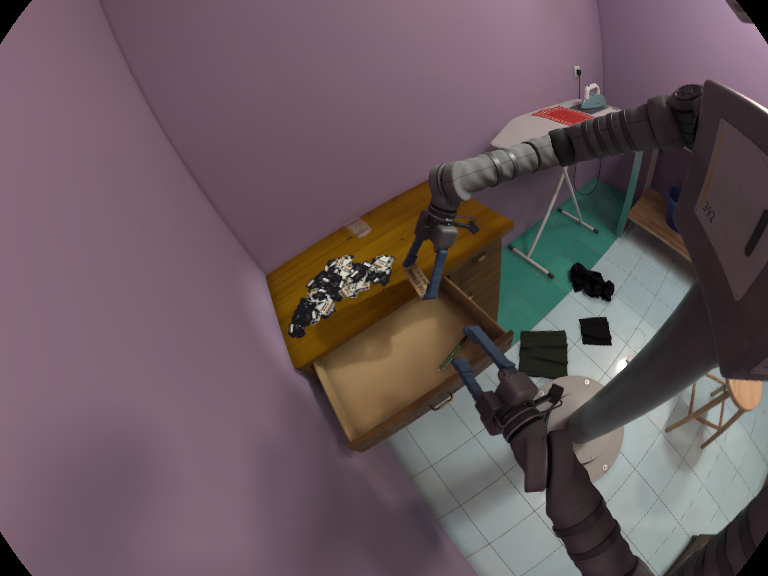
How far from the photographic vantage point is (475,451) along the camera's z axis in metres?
1.021

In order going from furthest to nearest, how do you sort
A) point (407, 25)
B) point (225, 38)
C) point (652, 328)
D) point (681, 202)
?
point (652, 328), point (407, 25), point (225, 38), point (681, 202)

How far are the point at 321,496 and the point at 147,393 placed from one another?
1.066 feet

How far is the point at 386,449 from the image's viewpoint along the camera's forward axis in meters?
1.058

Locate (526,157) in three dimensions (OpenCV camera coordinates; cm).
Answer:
(31.6, -28.9, 50.4)

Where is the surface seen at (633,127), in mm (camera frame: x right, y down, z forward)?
(477, -307, 302)

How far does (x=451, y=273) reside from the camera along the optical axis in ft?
2.546

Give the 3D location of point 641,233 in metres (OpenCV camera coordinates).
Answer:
(1.956, -0.414, 1.400)

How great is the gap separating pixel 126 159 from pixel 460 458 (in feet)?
4.815

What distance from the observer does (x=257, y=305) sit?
715 millimetres

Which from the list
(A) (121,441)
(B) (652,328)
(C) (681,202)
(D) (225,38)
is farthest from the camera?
(B) (652,328)

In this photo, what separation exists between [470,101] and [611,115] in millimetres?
785

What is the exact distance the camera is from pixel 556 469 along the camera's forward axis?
22.5 cm

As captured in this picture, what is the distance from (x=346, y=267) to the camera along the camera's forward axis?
34.19 inches

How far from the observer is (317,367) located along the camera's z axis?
0.712m

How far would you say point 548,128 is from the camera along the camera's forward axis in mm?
923

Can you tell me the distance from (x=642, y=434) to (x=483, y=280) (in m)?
1.131

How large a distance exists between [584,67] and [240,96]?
2.116 m

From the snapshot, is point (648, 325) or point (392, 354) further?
point (648, 325)

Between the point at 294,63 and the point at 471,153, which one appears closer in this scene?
the point at 294,63

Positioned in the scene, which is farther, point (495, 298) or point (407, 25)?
point (495, 298)

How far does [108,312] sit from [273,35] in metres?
0.853

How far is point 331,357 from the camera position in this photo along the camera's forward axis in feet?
2.573
